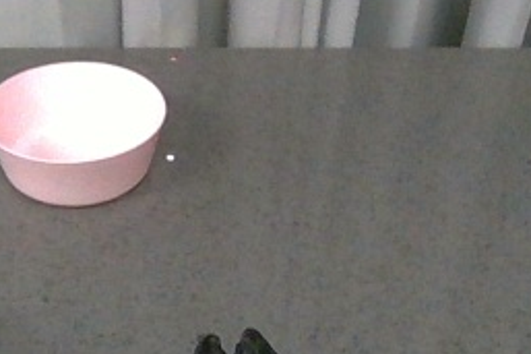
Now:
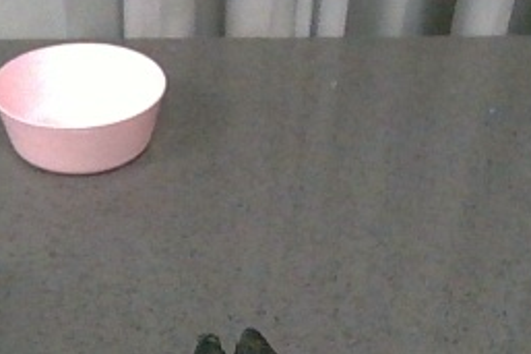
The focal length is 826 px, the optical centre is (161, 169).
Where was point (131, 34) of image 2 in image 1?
[130, 42]
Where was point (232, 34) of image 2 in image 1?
[236, 43]
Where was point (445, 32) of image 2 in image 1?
[458, 42]
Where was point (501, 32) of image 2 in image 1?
[516, 43]
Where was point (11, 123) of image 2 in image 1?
[3, 153]
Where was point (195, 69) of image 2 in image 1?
[196, 84]
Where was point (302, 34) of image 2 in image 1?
[309, 44]
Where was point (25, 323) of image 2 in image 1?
out of view
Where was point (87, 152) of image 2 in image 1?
[83, 185]
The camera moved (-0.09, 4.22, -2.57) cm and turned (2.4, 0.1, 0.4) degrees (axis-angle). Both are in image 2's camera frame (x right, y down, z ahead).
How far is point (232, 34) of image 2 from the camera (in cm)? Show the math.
Match in image 1: (236, 43)
Lens distortion: small
Corrected for the turn = (236, 43) rotated by (-2.4, -0.1, -0.4) degrees = (233, 78)
Parallax in y = 78 - 34 = 44 px
Pixels from centre = 78 - 169 = -91 px
Depth = (focal length * move down - pixels from centre * move ahead) / parallax = (826 * 4.22 - (-91) * (-2.57)) / 44 = (3485.72 - 233.87) / 44 = 3251.85 / 44 = 73.9 cm
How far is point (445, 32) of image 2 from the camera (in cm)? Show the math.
Match in image 1: (458, 42)
Lens distortion: small
Corrected for the turn = (458, 42) rotated by (-2.4, -0.1, -0.4) degrees = (454, 75)
Parallax in y = 75 - 32 = 43 px
Pixels from centre = 75 - 169 = -94 px
Depth = (focal length * move down - pixels from centre * move ahead) / parallax = (826 * 4.22 - (-94) * (-2.57)) / 43 = (3485.72 - 241.58) / 43 = 3244.14 / 43 = 75.4 cm
